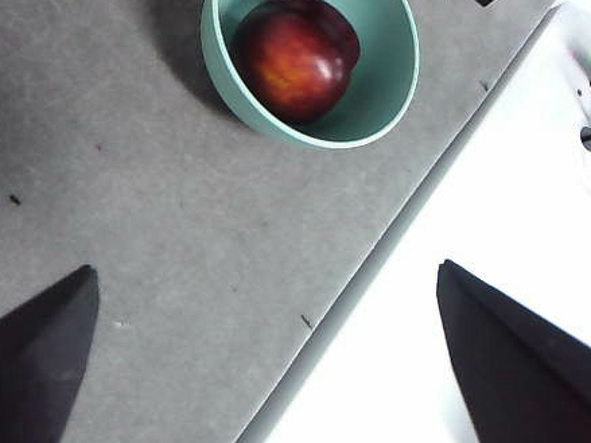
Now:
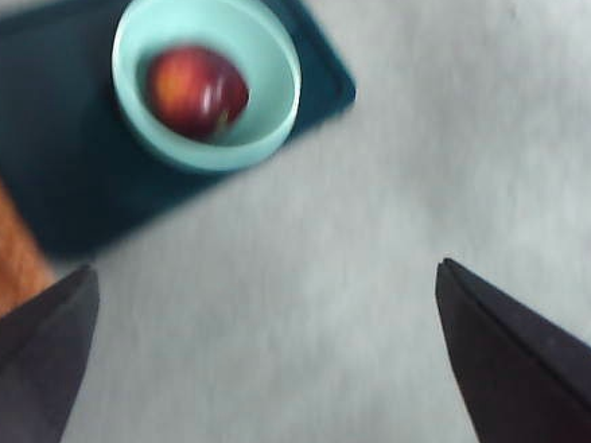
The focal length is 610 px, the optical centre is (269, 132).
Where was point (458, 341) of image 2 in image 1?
on the gripper
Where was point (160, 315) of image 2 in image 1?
[81, 3]
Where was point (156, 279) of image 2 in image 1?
out of view
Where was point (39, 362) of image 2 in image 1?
on the gripper
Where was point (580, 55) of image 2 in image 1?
out of view
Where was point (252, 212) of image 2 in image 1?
out of view
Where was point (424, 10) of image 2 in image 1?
out of view
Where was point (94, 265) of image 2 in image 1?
out of view
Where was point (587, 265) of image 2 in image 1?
out of view
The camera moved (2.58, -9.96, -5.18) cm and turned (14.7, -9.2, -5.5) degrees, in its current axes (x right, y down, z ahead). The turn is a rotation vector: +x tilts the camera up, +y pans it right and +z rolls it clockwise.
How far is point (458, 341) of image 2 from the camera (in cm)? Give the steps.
In image 1: it moves with the camera, so can't triangulate
Depth ≈ 11.0 cm
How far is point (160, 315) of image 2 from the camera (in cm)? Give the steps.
In image 1: (81, 3)
Lens distortion: small
Corrected for the turn = (81, 3) rotated by (-14.7, 9.2, 5.5) degrees = (192, 151)
Disparity in y = 151 − 315 = -164 px
Pixels from centre = 151 − 132 = 19 px
Depth = (focal length × move down − pixels from centre × move ahead) ÷ disparity = (610 × (-9.96) − 19 × (-5.18)) ÷ (-164) = (-6075.6 − (-98.42)) ÷ (-164) = -5977.18 ÷ (-164) = 36.4 cm
